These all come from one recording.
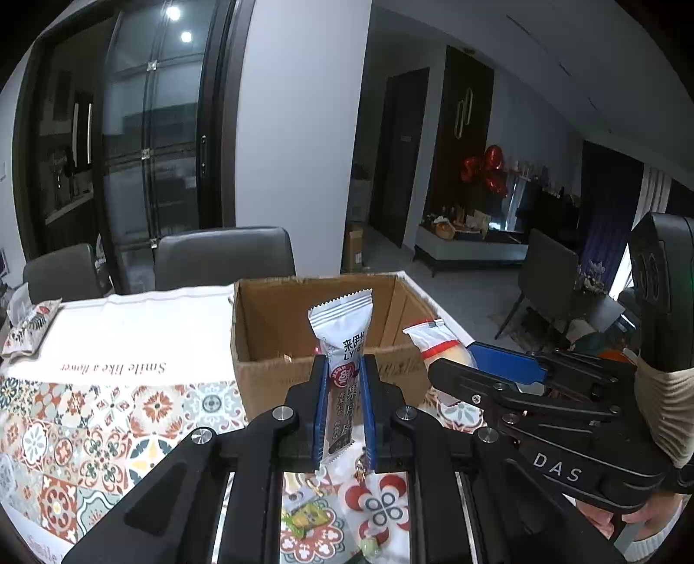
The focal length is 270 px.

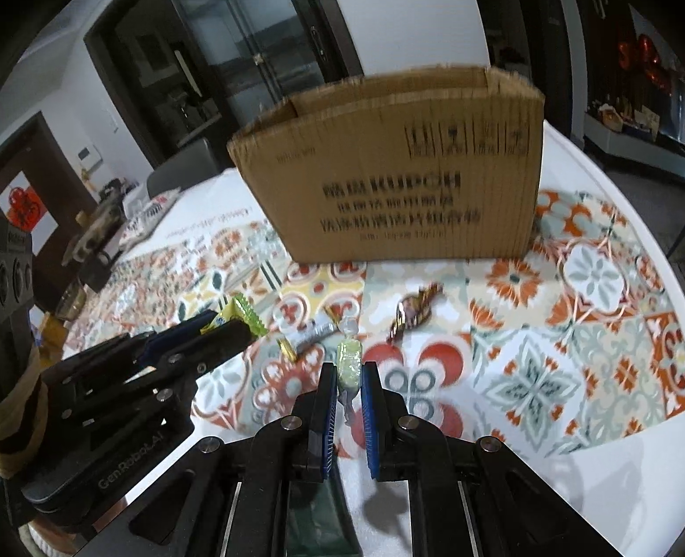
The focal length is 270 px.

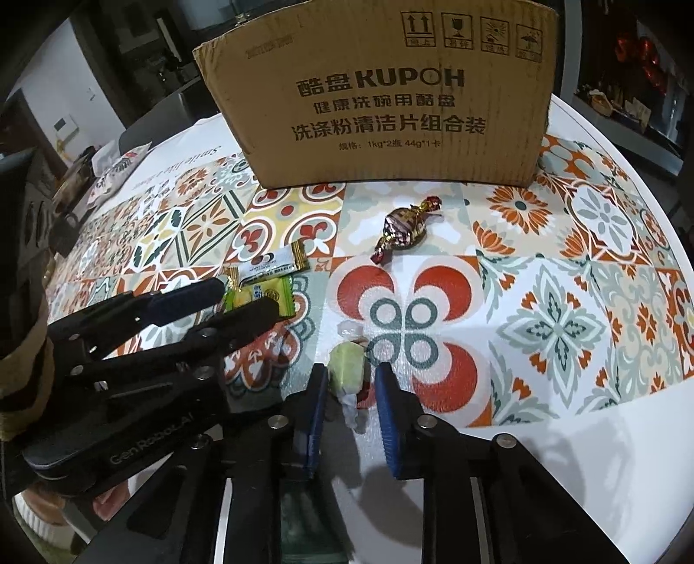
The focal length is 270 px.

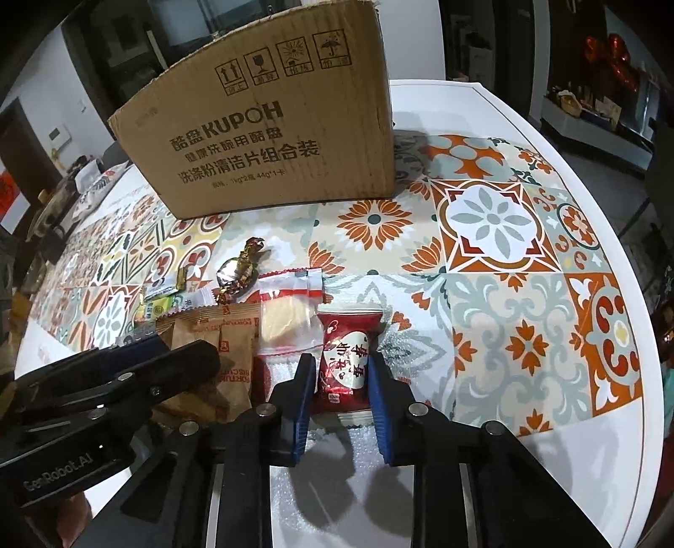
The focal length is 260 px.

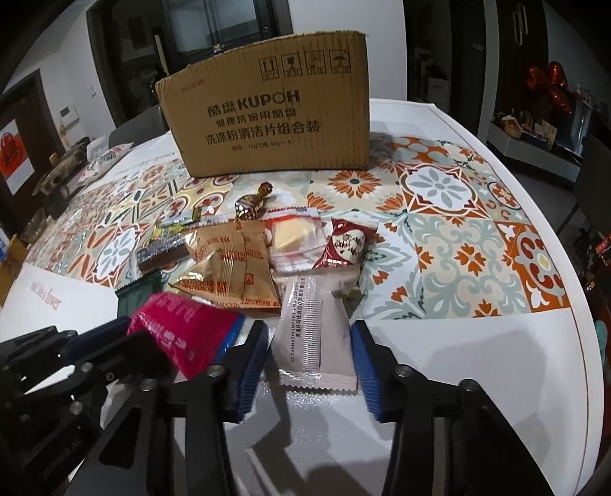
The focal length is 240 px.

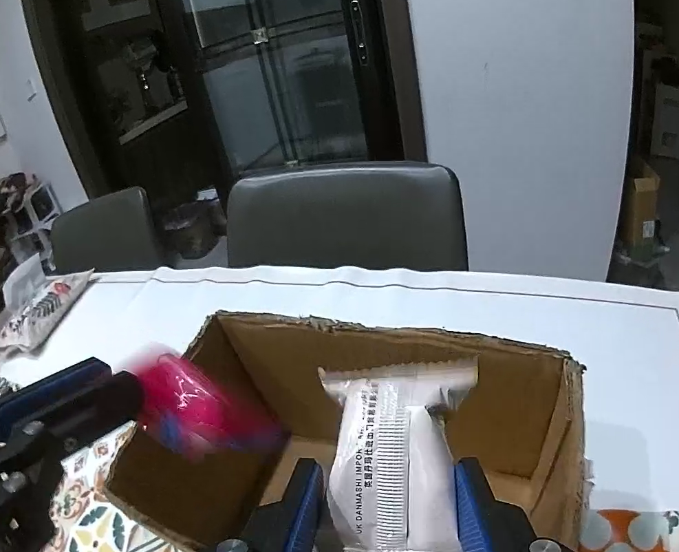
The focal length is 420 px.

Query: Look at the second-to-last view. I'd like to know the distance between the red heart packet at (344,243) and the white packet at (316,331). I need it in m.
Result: 0.06 m
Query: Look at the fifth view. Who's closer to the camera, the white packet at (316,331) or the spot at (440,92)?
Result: The white packet at (316,331)
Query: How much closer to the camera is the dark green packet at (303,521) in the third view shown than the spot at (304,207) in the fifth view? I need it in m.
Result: 0.11 m
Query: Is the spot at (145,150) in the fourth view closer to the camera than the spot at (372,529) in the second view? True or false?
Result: False
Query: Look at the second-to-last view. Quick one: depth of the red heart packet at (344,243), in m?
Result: 0.15 m
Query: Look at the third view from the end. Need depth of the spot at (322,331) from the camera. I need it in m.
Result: 0.14 m
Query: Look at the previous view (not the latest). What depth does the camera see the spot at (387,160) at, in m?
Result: 0.25 m
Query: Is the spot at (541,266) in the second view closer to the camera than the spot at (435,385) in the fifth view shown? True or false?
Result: False
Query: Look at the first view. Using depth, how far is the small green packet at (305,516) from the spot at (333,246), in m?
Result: 1.39 m
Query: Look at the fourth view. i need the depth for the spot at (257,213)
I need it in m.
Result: 0.22 m
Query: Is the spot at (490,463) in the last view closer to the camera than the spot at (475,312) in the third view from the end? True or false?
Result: False
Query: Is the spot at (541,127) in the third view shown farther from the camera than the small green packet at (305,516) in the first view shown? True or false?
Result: False
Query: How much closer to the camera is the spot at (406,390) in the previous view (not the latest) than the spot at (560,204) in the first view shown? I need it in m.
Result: 2.48 m
